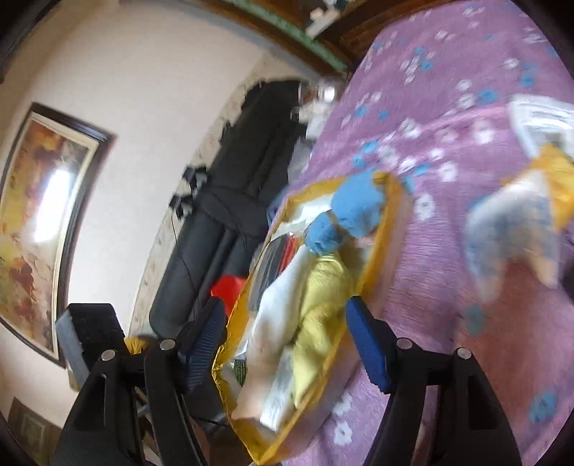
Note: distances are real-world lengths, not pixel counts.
The estimated distance from pixel column 323, row 123 to pixel column 226, row 244 is 775 mm.
From the camera's viewpoint, the farther of pixel column 171, row 316 and pixel column 323, row 123 is pixel column 171, row 316.
In this image, the depth of pixel column 278, row 175 is roughly 1138 mm.
